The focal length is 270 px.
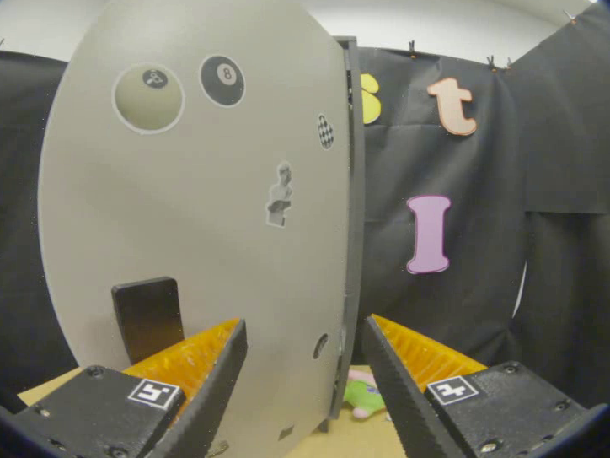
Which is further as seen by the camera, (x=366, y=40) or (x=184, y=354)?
(x=366, y=40)

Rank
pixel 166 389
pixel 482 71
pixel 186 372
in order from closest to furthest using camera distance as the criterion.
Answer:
pixel 166 389 < pixel 186 372 < pixel 482 71

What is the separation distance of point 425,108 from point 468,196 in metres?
0.399

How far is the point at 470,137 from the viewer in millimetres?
795

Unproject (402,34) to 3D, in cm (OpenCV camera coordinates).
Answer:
(45.1, -97.9, 83.3)

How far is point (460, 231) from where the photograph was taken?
0.841 meters

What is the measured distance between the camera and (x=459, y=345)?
0.865 meters

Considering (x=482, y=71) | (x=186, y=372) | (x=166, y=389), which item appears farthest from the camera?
(x=482, y=71)

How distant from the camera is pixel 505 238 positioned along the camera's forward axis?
2.603 ft

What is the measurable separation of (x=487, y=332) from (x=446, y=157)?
0.805m

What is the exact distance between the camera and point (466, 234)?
836mm

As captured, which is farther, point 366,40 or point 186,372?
point 366,40

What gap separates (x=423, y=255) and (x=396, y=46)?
3.225 ft

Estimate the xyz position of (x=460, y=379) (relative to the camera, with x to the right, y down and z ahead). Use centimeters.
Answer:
(5.9, 6.6, 7.4)

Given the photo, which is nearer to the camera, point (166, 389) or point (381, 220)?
point (166, 389)

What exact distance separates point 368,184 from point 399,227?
202 mm

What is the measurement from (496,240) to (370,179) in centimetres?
54.6

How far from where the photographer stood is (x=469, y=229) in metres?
0.831

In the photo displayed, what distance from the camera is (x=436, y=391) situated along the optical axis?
71 mm

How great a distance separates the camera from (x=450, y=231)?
2.790ft

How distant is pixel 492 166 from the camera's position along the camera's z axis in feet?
2.573

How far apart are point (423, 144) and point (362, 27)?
0.728m

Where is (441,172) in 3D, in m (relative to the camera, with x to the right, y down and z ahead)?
(0.476, -0.218, 0.842)
